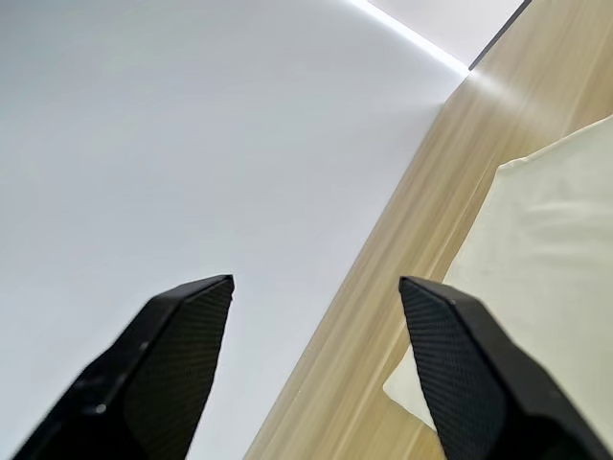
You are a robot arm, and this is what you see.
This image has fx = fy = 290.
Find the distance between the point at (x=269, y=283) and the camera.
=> It's 64.1 centimetres away.
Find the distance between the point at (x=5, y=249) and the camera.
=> It's 56.9 centimetres away.
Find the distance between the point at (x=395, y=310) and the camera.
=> It's 40.6 centimetres away.
